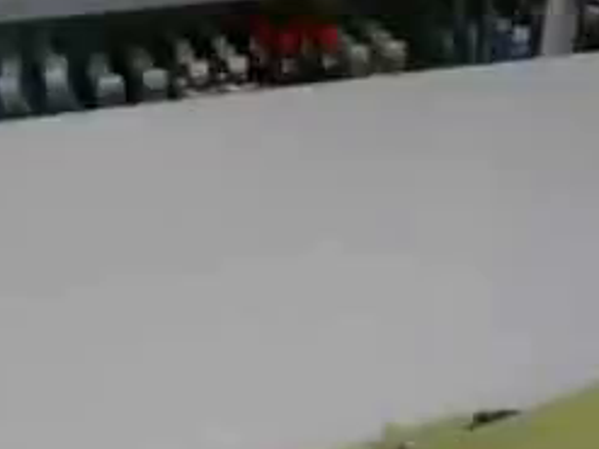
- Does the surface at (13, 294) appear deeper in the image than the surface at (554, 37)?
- no
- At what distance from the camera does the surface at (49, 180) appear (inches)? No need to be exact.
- 20 in
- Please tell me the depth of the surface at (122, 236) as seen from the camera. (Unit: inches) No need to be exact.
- 17 in
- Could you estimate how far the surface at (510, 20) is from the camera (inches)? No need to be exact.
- 61 in
